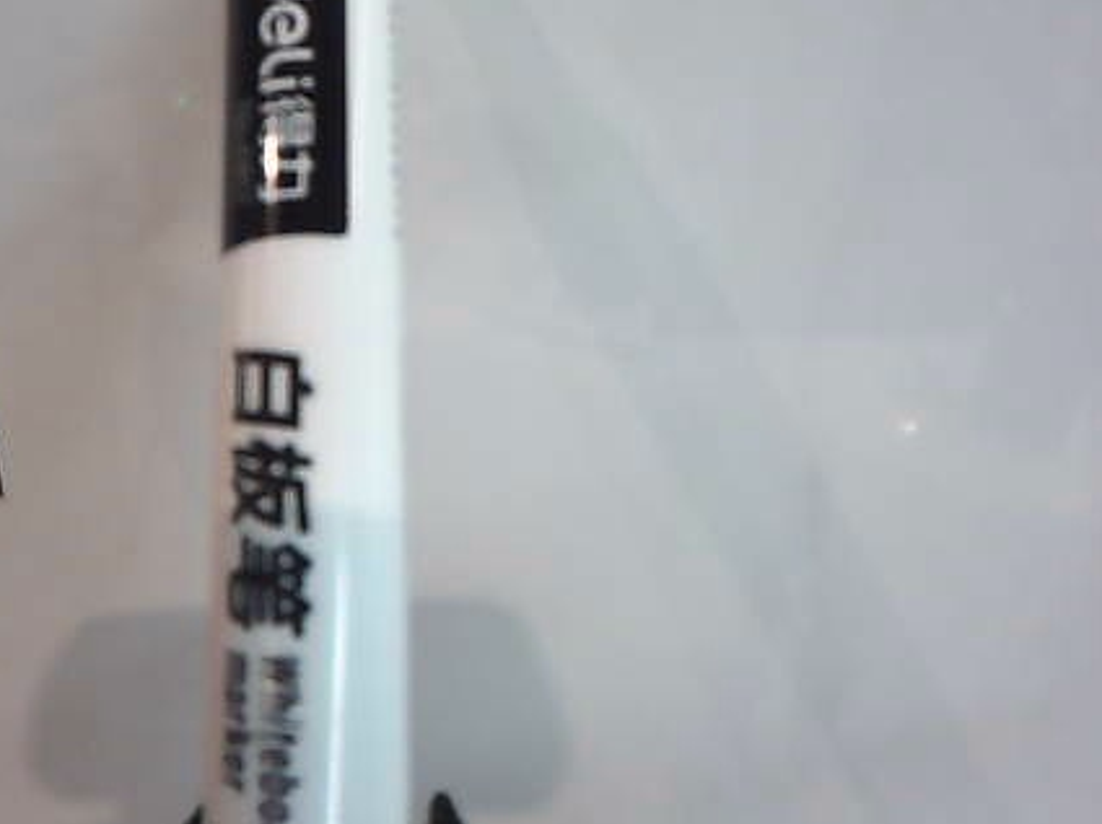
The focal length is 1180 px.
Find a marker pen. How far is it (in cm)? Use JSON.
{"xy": [304, 397], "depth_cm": 8.7}
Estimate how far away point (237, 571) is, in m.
0.084
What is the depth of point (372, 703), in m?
0.083
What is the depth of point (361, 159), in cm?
9.3
